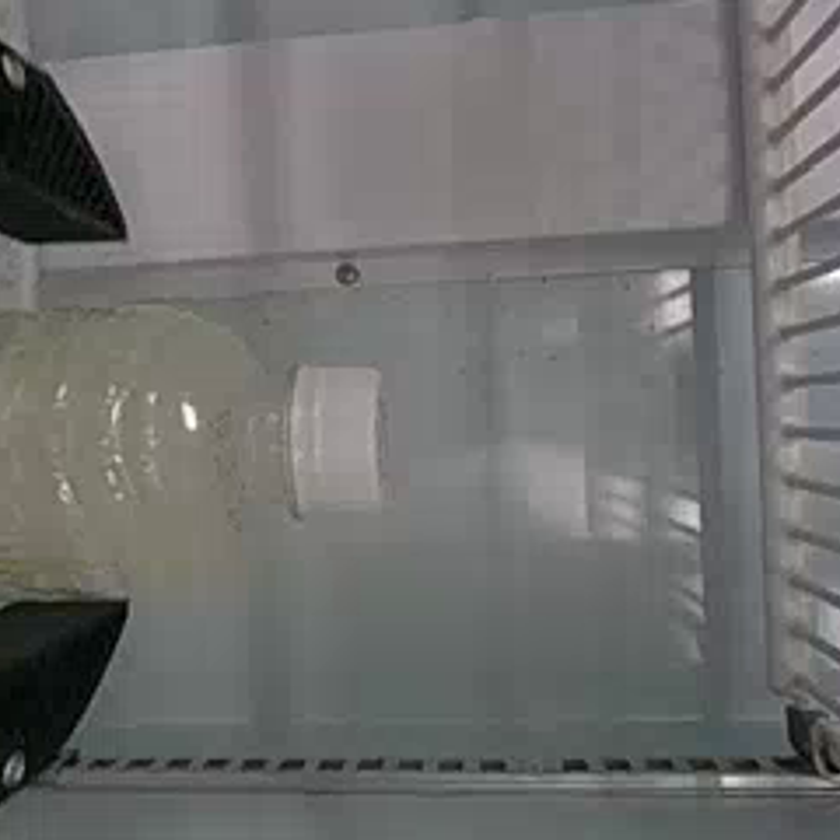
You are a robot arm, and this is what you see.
The true width of the white cap is 1.7 cm.
The longest side of the white cap is approximately 2.7 cm.
Measured in 3D, the distance from the white cap at (337, 435) to the pale bottle at (141, 449) is 3.7 cm.
